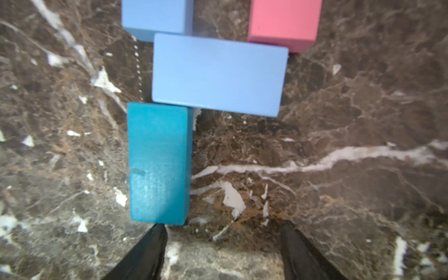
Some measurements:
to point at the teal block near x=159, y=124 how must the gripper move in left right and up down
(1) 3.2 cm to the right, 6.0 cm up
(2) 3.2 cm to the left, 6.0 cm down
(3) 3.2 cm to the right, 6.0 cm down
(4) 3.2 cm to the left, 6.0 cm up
4
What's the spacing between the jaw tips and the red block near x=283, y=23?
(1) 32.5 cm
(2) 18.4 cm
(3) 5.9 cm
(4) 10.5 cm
4
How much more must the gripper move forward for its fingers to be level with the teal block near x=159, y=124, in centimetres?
0.9 cm.
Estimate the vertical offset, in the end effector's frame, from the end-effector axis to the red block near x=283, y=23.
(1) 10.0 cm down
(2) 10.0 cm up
2
